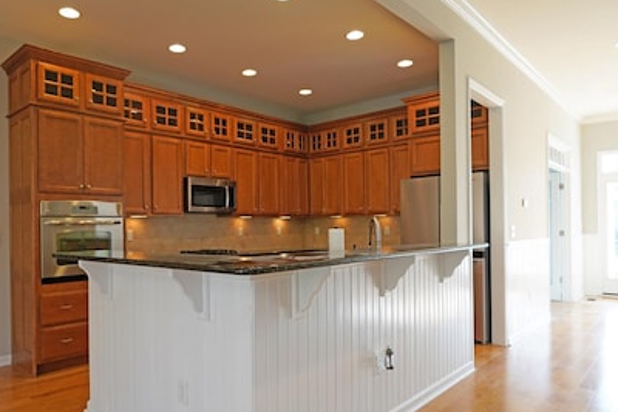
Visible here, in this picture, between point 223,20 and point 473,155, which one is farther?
point 473,155

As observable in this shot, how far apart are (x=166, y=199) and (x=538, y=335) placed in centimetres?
438

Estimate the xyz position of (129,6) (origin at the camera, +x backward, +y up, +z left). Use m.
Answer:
(-3.60, 1.58, 1.44)

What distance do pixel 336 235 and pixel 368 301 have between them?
0.45 meters

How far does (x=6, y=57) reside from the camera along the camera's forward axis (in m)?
3.99

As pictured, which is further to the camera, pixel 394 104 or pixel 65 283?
pixel 394 104

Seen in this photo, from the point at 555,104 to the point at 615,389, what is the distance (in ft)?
14.9

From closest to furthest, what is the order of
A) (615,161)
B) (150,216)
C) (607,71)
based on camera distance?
(150,216), (607,71), (615,161)

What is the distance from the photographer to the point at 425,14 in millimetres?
3458

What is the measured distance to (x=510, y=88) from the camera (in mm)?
5262

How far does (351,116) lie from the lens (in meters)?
6.98

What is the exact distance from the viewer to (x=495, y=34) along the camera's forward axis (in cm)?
463

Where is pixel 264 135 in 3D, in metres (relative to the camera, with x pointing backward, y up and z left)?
(-6.43, 0.98, 0.64)

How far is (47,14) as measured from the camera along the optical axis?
363 centimetres

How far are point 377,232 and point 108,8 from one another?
2741 mm

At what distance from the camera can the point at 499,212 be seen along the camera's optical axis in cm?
500

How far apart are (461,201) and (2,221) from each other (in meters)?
4.01

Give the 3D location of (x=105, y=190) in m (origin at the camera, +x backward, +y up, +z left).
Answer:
(-4.14, 0.14, 1.90)

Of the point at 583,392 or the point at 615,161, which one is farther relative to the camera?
the point at 615,161

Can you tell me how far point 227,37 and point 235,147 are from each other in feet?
6.10

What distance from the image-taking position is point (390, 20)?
410cm

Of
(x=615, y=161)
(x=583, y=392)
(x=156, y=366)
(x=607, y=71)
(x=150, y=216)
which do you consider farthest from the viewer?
(x=615, y=161)

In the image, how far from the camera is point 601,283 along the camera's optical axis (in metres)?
8.47
